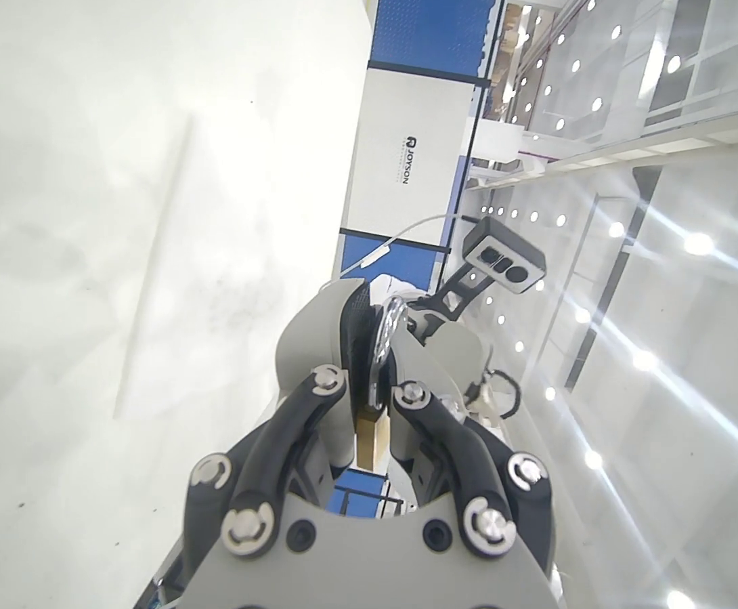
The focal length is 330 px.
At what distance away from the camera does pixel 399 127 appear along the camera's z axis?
2794 millimetres

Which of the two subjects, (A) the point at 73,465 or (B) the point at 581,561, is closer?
(A) the point at 73,465

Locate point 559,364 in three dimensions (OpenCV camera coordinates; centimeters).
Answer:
(511.8, 161.5, 842.9)

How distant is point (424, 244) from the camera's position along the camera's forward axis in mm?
3095

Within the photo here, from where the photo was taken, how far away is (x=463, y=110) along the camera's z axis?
8.751 ft

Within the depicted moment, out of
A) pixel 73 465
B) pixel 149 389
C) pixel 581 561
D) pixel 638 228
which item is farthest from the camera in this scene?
pixel 638 228

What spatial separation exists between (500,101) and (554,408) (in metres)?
8.566

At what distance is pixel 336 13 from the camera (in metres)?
0.384

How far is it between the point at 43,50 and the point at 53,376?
14.0cm

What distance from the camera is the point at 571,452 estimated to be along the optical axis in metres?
7.176

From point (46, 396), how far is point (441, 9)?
3.371 metres

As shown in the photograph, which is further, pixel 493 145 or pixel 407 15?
pixel 493 145

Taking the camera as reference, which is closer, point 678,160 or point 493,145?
point 678,160

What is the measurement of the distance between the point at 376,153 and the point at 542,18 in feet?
30.429

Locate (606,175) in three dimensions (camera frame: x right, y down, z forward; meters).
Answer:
(6.321, -3.445, 8.257)

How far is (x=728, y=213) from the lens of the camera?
535.3 cm

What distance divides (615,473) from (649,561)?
5.654ft

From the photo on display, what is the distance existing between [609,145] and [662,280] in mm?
3428

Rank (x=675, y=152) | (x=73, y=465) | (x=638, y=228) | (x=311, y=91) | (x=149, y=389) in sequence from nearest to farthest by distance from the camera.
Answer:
(x=73, y=465)
(x=149, y=389)
(x=311, y=91)
(x=675, y=152)
(x=638, y=228)

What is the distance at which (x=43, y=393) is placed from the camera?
0.484 ft

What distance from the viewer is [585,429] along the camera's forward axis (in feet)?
24.390

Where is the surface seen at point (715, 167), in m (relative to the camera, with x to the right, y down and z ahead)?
(6.605, -2.626, 5.556)

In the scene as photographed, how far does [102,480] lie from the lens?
0.646ft
